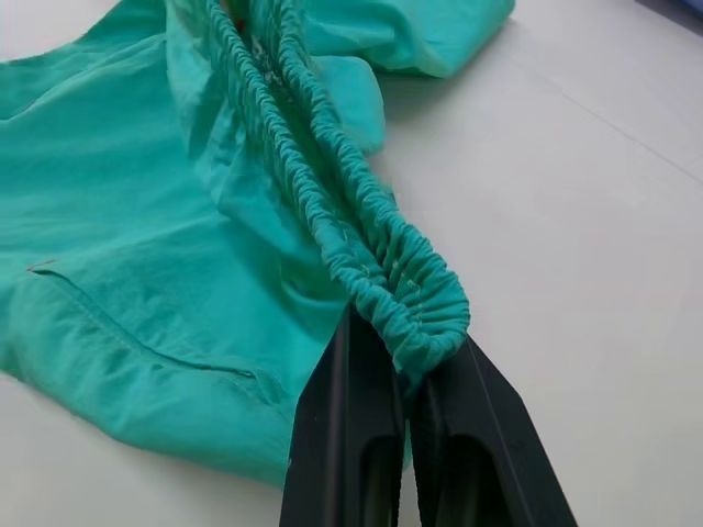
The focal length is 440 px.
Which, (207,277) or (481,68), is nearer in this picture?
(207,277)

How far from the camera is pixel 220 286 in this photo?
15.7 cm

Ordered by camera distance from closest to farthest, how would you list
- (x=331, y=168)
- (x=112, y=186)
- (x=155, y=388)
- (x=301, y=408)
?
(x=301, y=408) → (x=331, y=168) → (x=155, y=388) → (x=112, y=186)

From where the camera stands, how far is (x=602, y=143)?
0.947ft

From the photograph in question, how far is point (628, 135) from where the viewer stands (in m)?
0.300

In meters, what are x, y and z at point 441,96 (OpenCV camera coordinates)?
(0.060, -0.107, 0.274)

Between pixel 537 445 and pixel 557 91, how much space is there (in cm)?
31.9

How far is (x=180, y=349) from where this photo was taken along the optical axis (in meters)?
0.139

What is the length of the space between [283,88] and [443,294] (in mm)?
63

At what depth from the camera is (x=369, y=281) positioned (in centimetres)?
7.0

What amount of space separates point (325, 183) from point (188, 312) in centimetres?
8.6

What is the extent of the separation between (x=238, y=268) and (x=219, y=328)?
0.025 meters

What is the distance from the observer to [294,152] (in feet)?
0.298

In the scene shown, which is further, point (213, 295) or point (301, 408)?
point (213, 295)

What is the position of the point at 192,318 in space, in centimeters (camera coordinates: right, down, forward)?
(-5.3, 1.9, 14.8)

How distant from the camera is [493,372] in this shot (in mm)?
66

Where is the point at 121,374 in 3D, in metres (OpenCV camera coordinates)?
(-0.068, 0.034, 0.130)

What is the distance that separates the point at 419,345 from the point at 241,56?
89mm

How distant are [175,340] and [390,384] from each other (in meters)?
0.100

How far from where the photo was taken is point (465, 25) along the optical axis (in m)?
0.302

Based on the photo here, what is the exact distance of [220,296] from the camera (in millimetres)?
154

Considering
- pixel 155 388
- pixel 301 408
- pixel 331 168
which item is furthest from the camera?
pixel 155 388

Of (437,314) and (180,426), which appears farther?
(180,426)
